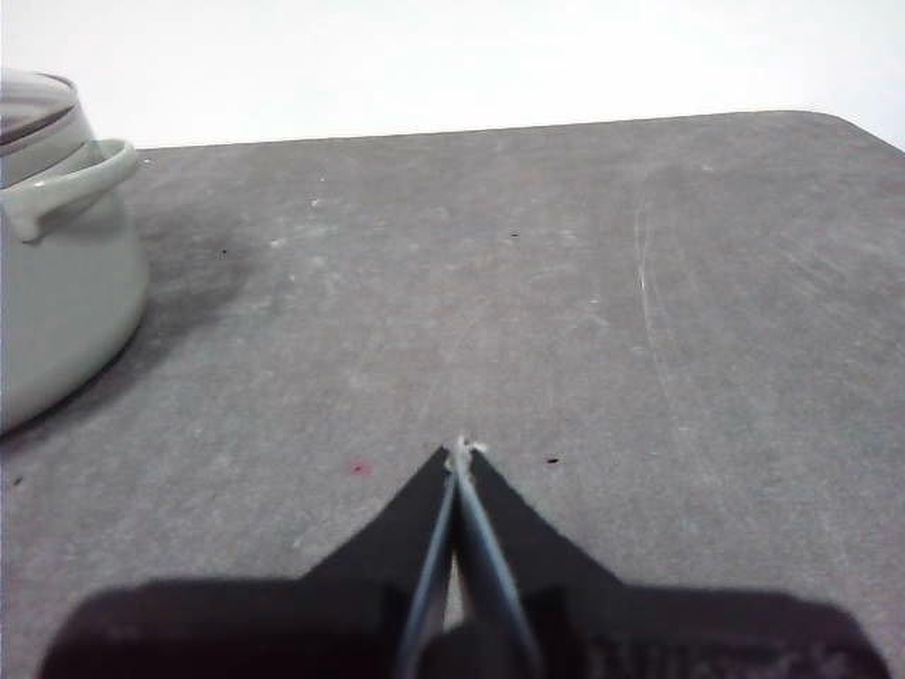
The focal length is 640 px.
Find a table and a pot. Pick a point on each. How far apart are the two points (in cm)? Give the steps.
Table: pixel (637, 283), depth ~ 42.2 cm
Pot: pixel (57, 283), depth ~ 30.9 cm
Offset across the image ~ 31.0 cm
Depth offset = 42.2 - 30.9 = 11.3 cm
Distance = sqrt(offset across the image**2 + depth offset**2) = sqrt(31.0**2 + 11.3**2) = 33.0 cm
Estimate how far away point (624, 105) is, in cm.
71.8
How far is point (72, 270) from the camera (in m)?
0.32
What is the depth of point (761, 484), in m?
0.28
